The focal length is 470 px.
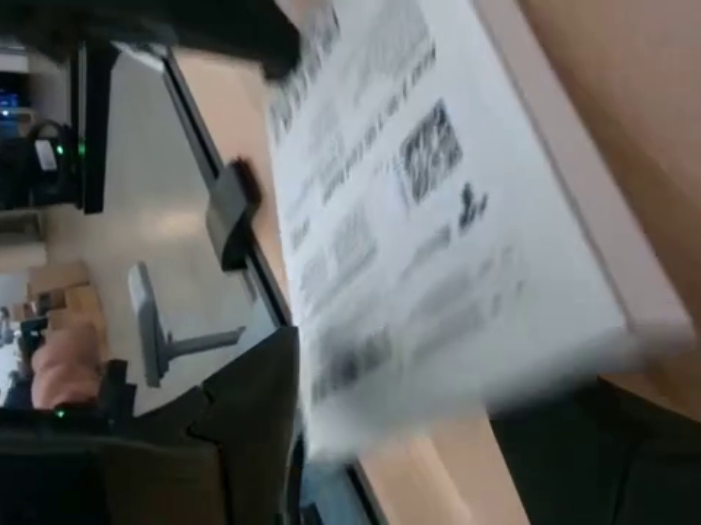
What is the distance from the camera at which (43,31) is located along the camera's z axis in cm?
13.4

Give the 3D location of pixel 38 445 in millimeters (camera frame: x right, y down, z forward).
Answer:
(-24, 14, 35)

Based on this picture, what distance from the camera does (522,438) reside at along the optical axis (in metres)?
0.085

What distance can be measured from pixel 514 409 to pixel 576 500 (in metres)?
0.019

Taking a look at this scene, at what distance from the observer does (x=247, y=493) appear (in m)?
0.069

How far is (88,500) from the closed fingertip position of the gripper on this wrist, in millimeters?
79

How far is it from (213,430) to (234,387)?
1.3 cm

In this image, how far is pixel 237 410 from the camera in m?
0.066

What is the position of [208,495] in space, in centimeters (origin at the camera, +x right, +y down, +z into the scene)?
(-1.7, 2.7, 5.4)

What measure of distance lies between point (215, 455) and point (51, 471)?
0.023 m

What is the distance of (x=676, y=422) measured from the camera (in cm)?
6.3

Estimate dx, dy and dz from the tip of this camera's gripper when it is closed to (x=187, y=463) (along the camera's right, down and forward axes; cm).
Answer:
(-2.6, 0.2, -6.0)

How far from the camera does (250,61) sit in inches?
5.93

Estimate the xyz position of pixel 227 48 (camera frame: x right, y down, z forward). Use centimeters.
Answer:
(-3.8, -6.6, 14.6)

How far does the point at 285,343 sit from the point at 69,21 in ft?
0.370

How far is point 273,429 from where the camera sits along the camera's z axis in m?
0.081

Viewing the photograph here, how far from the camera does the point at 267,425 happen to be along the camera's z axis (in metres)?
0.078

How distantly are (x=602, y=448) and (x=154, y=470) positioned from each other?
56 millimetres

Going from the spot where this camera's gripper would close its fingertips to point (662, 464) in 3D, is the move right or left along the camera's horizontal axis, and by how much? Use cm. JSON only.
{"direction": "right", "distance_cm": 2.6}

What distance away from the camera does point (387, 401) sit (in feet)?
0.342

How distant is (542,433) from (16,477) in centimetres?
7.3
